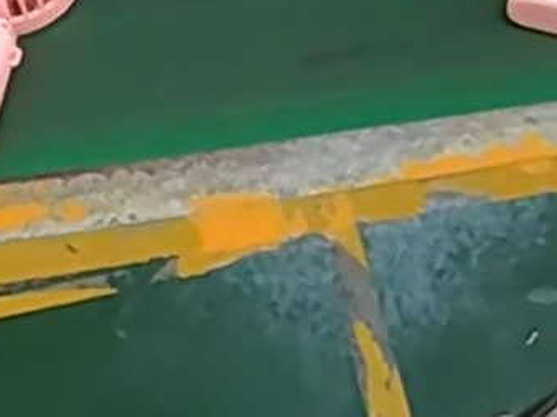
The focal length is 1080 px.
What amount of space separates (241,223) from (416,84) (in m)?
0.130

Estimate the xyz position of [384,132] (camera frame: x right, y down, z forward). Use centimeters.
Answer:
(5.5, -3.9, 55.9)

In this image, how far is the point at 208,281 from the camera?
505 millimetres

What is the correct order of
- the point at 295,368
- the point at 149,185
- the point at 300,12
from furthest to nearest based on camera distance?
1. the point at 300,12
2. the point at 149,185
3. the point at 295,368

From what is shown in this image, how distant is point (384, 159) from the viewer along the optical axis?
54.7 cm

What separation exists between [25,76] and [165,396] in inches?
8.12

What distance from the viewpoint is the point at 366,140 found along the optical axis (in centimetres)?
55.6

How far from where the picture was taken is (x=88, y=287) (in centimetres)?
50.2

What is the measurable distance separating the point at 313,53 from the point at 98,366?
0.211 meters

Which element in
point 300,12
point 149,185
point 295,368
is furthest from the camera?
point 300,12

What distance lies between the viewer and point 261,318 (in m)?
0.494

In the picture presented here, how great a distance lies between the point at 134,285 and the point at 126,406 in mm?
59

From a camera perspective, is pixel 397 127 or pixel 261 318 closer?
pixel 261 318

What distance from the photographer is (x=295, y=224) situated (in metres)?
0.523

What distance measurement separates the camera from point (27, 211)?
1.732 feet

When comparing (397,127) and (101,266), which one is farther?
(397,127)

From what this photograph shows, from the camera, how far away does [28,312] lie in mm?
495

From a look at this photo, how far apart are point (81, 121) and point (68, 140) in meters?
0.013

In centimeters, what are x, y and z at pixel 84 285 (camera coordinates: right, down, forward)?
(-8.9, 3.5, 50.3)

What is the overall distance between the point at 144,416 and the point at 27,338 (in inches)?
2.61

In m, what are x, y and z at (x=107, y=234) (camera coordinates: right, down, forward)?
(-0.081, 0.012, 0.519)

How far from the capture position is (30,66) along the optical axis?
0.584 meters

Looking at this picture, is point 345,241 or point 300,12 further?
point 300,12
